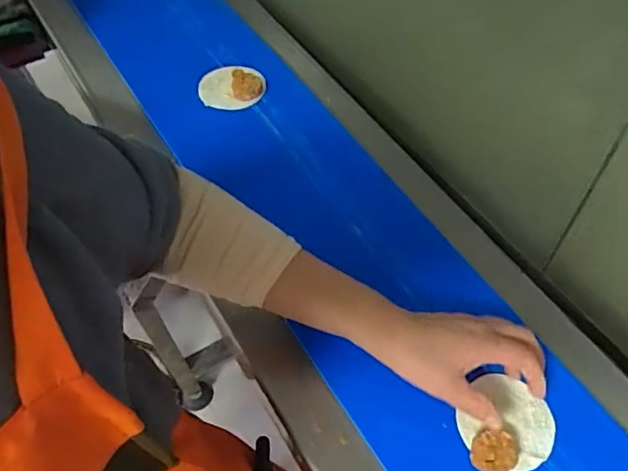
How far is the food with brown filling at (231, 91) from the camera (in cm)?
71.0
